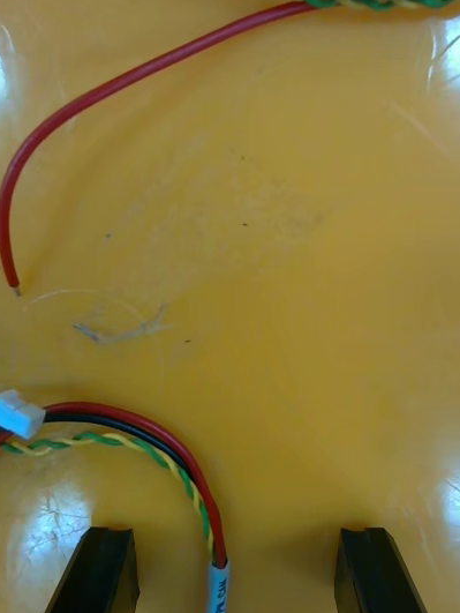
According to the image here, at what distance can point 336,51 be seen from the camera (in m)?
0.078

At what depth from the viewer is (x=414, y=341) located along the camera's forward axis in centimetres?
9.0

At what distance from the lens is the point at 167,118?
8.1 centimetres

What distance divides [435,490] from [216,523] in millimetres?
48

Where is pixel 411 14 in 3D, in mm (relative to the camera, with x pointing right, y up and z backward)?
(30, 49, -77)

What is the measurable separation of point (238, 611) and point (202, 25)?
0.401ft

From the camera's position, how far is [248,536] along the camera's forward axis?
0.327 ft

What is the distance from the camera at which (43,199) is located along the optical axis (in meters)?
0.084

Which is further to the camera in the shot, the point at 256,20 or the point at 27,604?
the point at 27,604

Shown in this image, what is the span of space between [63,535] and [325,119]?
0.101 meters

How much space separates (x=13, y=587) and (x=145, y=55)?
116 millimetres

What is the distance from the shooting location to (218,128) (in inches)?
3.19

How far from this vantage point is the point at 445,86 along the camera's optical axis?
7.9 centimetres

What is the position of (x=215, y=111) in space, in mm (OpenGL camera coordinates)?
(-3, 34, -80)

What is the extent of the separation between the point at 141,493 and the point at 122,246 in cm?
5.3

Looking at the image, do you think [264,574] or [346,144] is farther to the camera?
[264,574]

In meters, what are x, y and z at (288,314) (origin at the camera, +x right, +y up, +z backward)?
(0.011, -0.002, -0.089)

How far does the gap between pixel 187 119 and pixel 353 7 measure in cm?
3.3

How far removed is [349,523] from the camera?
3.90 inches

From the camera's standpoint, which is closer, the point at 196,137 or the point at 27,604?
the point at 196,137

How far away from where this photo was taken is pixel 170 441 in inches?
3.66
